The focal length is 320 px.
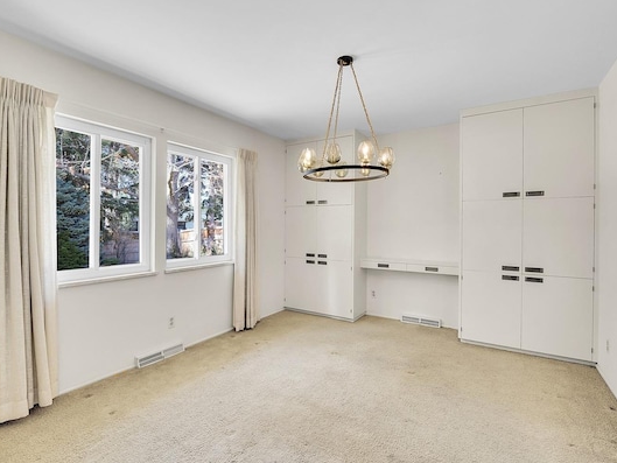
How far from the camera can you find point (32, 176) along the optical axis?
249cm

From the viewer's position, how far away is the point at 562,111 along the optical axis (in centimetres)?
316

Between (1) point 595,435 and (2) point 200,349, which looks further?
(2) point 200,349

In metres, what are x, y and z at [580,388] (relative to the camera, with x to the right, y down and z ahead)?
(2.36, 1.37, 2.66)

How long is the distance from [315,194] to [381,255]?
1402 millimetres

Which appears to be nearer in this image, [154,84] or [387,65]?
[387,65]

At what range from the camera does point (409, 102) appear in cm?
351

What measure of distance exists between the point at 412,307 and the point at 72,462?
12.9 ft

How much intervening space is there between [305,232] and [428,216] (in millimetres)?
1887

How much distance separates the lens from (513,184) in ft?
11.2

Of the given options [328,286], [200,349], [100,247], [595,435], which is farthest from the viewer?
[328,286]

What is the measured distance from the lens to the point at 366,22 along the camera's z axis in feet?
6.99

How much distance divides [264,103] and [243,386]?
293 cm

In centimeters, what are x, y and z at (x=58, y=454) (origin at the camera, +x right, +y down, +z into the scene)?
(-151, 135, 205)

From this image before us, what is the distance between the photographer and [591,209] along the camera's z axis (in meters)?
3.04

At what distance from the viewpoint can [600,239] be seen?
2932 mm

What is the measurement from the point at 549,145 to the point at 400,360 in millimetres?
2779

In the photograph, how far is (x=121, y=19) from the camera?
2.20 metres

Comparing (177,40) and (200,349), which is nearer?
(177,40)

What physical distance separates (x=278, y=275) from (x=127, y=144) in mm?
2790

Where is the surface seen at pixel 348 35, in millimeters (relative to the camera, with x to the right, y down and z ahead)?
(295, -1428, 2284)

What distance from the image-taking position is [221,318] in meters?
4.19

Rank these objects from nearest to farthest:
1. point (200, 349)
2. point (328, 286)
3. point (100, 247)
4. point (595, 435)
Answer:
point (595, 435), point (100, 247), point (200, 349), point (328, 286)
